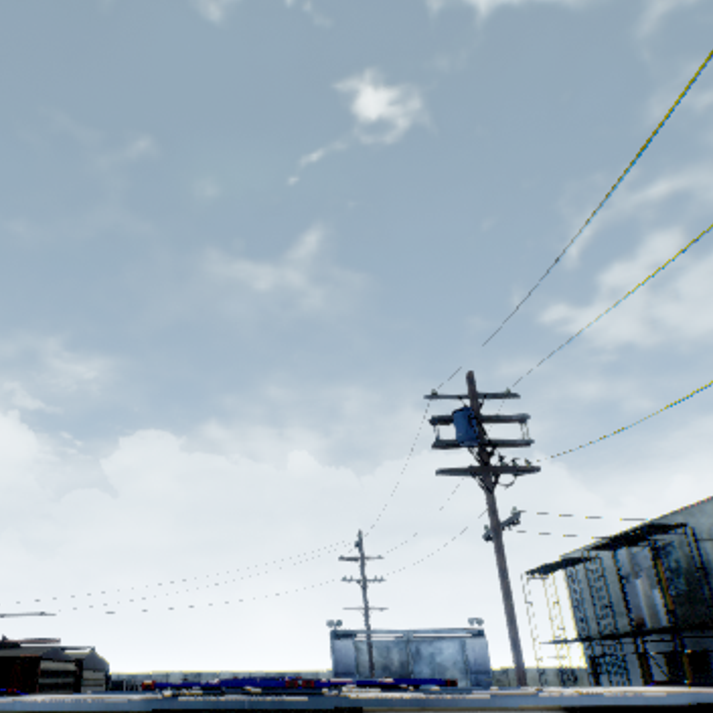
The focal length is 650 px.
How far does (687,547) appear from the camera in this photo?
108 ft

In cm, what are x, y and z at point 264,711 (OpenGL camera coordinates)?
(-68, -254, -445)

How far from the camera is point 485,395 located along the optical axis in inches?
666

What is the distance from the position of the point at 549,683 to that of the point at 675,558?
21.4 metres

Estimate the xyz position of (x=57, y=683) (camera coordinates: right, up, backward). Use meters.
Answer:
(-6.68, -7.33, -13.18)

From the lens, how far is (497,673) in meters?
49.4

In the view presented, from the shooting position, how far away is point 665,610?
2956 cm

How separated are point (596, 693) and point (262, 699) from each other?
2.21 metres

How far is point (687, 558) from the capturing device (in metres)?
32.8

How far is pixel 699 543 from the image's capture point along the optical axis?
1260 inches

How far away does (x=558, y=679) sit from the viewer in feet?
164

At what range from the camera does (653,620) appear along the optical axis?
1203 inches

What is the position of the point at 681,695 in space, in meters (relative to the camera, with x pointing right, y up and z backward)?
(1.96, -2.14, -4.38)

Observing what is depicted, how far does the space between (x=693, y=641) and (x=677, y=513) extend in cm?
578

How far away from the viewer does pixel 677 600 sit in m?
33.5
